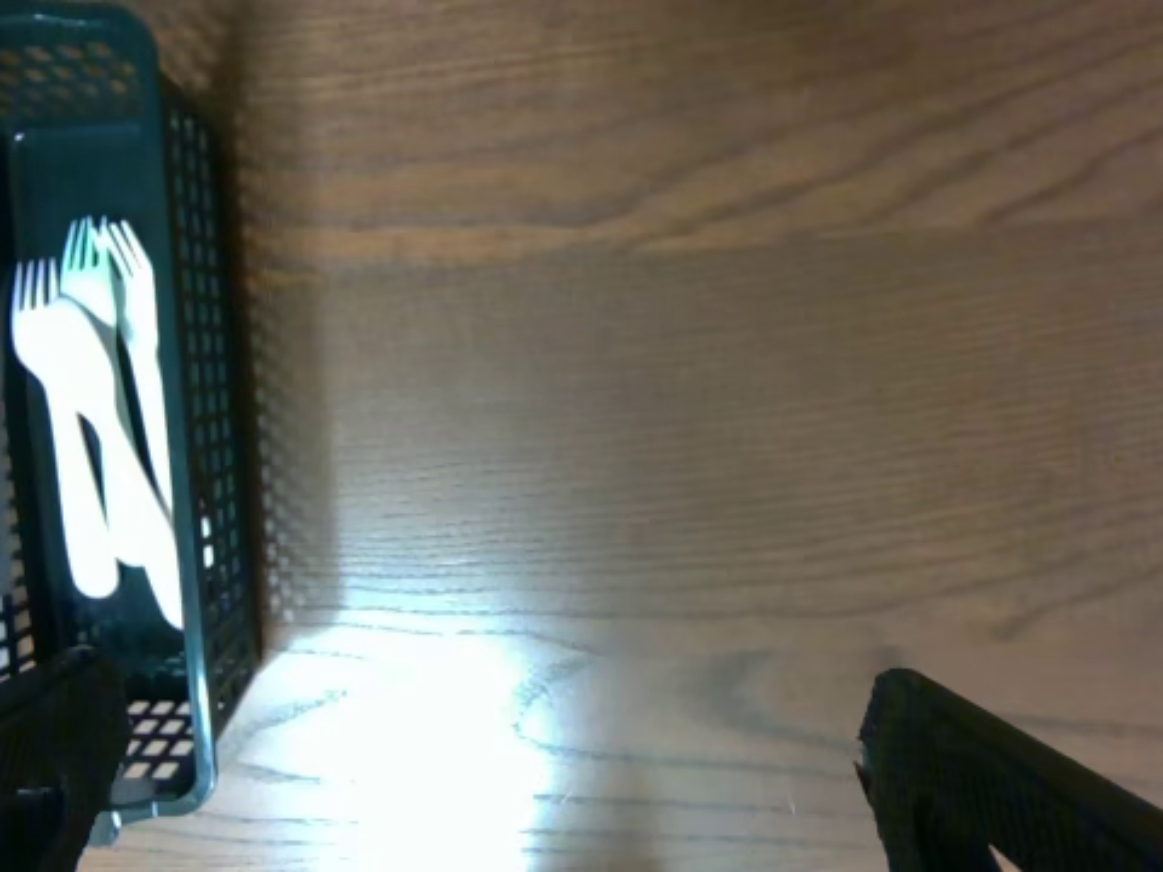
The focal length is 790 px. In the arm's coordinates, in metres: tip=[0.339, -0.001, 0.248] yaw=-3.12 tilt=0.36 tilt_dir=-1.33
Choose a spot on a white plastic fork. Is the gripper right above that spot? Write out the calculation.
White plastic fork: pixel (88, 543)
Spot straight below the gripper: (536, 465)
Error right in the picture ≈ -0.208 m
Error up in the picture ≈ -0.039 m
Picture right, in the arm's axes = (cos(yaw), sin(yaw)) = (cos(-3.12), sin(-3.12)) = (-1.000, -0.022)
Picture up, in the arm's axes = (-sin(yaw), cos(yaw)) = (0.022, -1.000)
Move = error right × picture right + error up × picture up = -0.208 × (-1.000, -0.022) + (-0.039) × (0.022, -1.000) = (0.207, 0.044) m
Target = tip + move = (0.339, -0.001) + (0.207, 0.044) = (0.546, 0.043) m
Length of the move = √(0.207² + 0.044²) = 0.212 m
Lined up (within 0.02 m)? 0.212 ≥ 0.02, so no
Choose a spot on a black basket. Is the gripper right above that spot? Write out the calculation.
Black basket: pixel (6, 124)
Spot straight below the gripper: (536, 465)
Error right in the picture ≈ -0.232 m
Error up in the picture ≈ 0.149 m
Picture right, in the arm's axes = (cos(yaw), sin(yaw)) = (cos(-3.12), sin(-3.12)) = (-1.000, -0.022)
Picture up, in the arm's axes = (-sin(yaw), cos(yaw)) = (0.022, -1.000)
Move = error right × picture right + error up × picture up = -0.232 × (-1.000, -0.022) + 0.149 × (0.022, -1.000) = (0.235, -0.144) m
Target = tip + move = (0.339, -0.001) + (0.235, -0.144) = (0.574, -0.145) m
Length of the move = √(0.235² + (-0.144)²) = 0.276 m
Lined up (within 0.02 m)? 0.276 ≥ 0.02, so no
